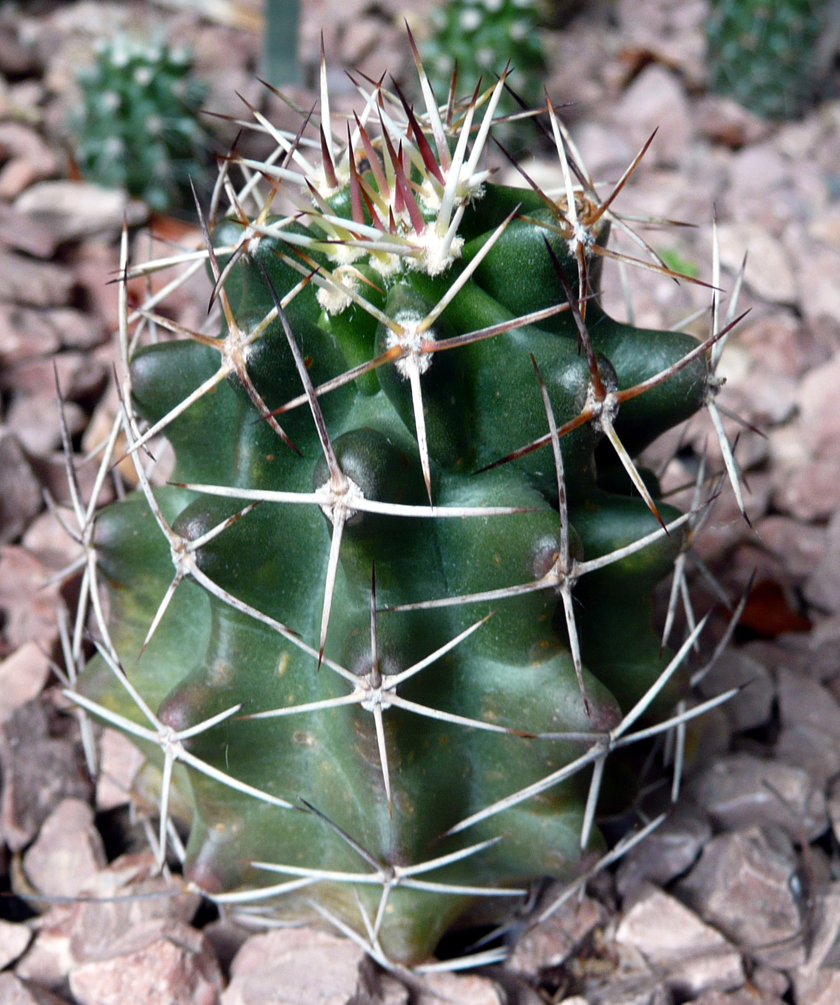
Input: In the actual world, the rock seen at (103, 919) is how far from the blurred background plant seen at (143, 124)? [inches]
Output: 9 in
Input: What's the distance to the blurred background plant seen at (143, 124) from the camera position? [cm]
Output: Roughly 38 cm.
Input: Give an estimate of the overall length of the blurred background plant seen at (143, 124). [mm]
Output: 45 mm or so.
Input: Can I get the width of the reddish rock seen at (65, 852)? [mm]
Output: Something like 15 mm.
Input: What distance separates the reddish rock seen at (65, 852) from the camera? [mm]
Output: Looks like 240 mm.
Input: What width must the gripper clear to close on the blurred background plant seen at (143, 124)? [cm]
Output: I'd put it at 3 cm.
